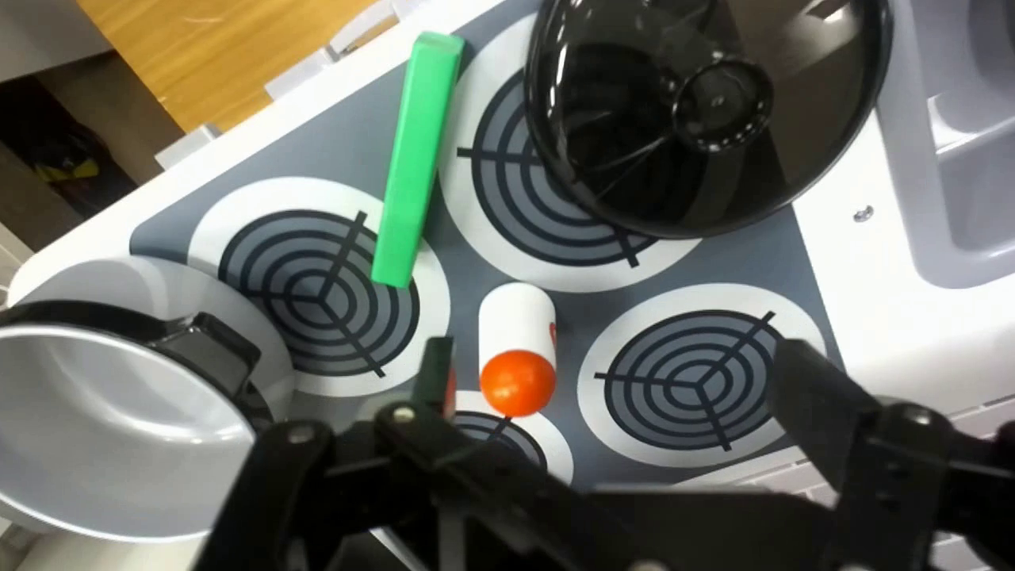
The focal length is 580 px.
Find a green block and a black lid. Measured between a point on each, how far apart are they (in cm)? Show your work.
Green block: at (418, 159), depth ≈ 19.7 cm
Black lid: at (626, 135), depth ≈ 20.7 cm
Difference in the image plane ≈ 7.3 cm
Depth difference = 20.7 - 19.7 = 1.0 cm
Total distance = √(difference in the image plane² + depth difference²) = √(7.3² + 1.0²) = 7.4 cm
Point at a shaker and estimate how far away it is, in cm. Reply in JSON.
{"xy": [515, 320], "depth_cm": 23.3}
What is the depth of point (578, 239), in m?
0.242
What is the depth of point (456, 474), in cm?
9.1
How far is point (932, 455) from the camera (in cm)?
9.7
